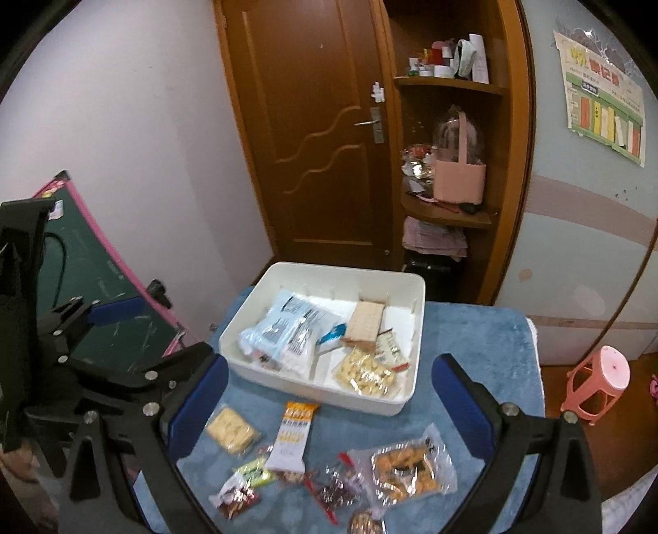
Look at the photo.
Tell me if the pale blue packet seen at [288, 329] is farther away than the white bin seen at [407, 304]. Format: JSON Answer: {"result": false}
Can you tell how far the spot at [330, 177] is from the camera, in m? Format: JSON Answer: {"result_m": 1.299}
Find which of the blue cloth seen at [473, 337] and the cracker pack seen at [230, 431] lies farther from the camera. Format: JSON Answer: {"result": "blue cloth"}
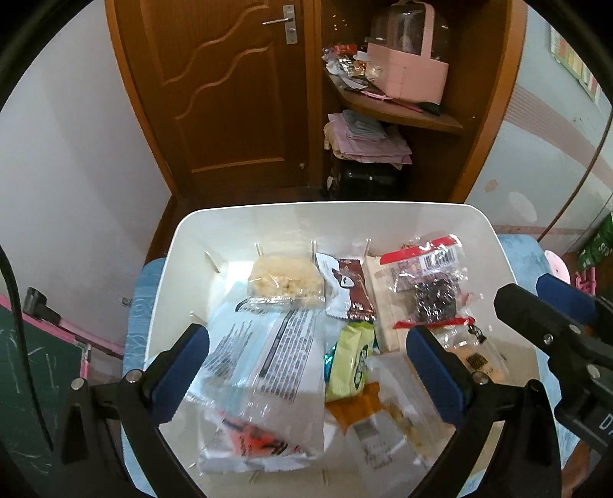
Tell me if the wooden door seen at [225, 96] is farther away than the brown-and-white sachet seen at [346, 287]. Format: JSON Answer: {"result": true}
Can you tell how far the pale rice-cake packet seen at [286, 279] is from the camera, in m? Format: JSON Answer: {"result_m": 0.190}
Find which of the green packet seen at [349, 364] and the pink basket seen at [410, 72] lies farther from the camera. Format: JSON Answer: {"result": "pink basket"}
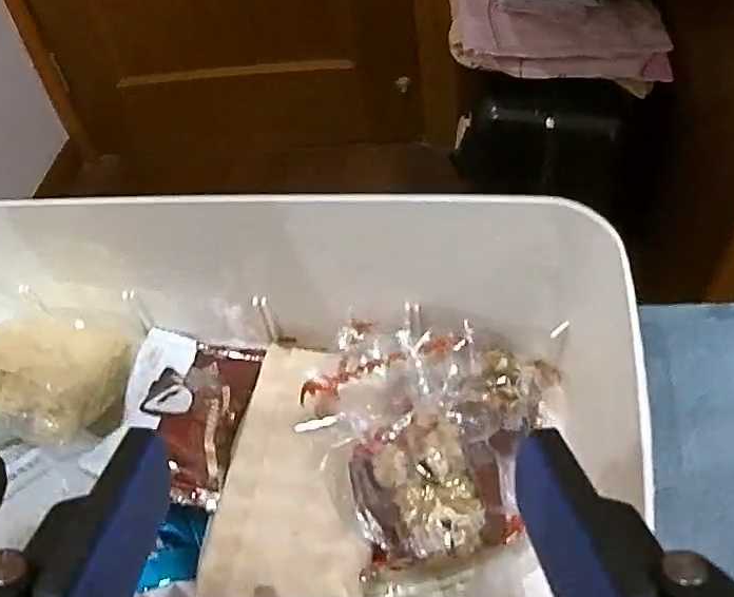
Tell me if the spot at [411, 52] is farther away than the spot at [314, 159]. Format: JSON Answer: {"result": false}
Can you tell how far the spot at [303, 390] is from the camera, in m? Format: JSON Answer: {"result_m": 0.237}
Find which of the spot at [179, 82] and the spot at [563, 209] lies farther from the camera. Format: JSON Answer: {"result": "spot at [179, 82]"}
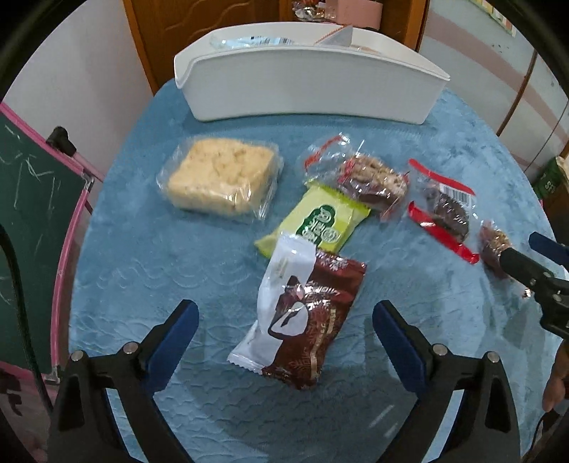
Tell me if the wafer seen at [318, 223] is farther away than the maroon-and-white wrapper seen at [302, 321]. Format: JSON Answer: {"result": true}
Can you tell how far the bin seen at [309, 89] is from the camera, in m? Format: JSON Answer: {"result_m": 0.181}
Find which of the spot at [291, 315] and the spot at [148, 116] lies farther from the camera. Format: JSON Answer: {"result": "spot at [148, 116]"}
